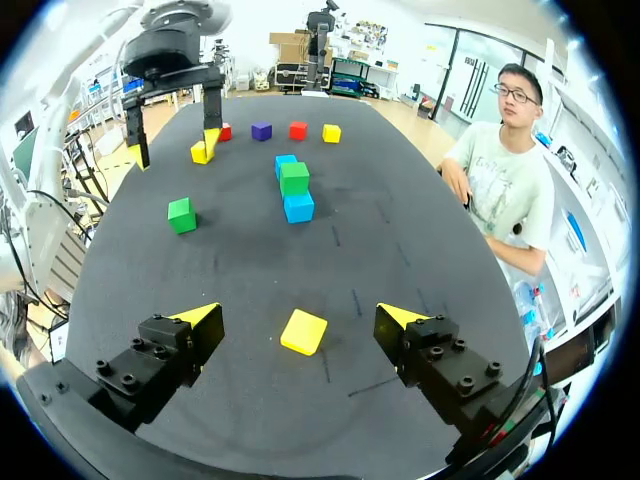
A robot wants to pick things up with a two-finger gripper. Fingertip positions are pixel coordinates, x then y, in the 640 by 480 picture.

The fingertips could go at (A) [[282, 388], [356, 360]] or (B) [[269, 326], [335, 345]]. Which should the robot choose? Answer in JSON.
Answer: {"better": "B", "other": "misses"}

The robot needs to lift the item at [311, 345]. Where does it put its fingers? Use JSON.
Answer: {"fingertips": [[276, 325], [328, 347]]}

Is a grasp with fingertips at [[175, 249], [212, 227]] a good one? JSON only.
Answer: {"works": false, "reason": "misses"}

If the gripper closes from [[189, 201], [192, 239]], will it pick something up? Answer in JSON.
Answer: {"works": true}

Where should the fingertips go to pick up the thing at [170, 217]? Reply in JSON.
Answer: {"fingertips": [[167, 225], [203, 214]]}

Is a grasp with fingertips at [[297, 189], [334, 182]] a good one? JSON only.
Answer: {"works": false, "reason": "finger_hits_object"}

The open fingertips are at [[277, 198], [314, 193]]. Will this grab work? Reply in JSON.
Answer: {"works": true}

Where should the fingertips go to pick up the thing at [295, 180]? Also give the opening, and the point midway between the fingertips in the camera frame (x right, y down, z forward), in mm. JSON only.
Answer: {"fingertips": [[274, 197], [315, 190]], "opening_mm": 53, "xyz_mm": [-14, -48, 256]}

